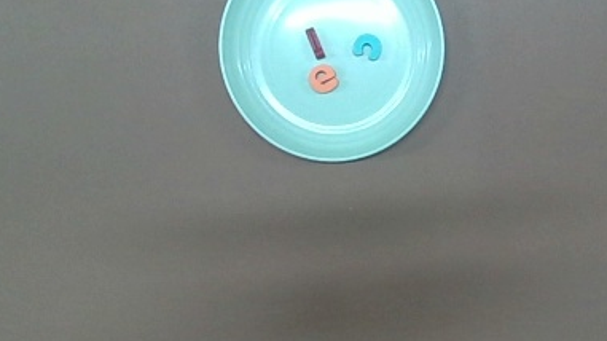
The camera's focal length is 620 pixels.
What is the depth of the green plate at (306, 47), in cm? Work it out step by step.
True size ≈ 19.7 cm
Opposite edges: (219, 47), (443, 47)
Apparent size = 443 - 219 = 224 px
Depth = focal length · true size / apparent size = 620 · 19.7 / 224 = 54.5 cm
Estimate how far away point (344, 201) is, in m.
0.588
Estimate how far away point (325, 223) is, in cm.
59.2
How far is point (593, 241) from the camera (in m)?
0.598
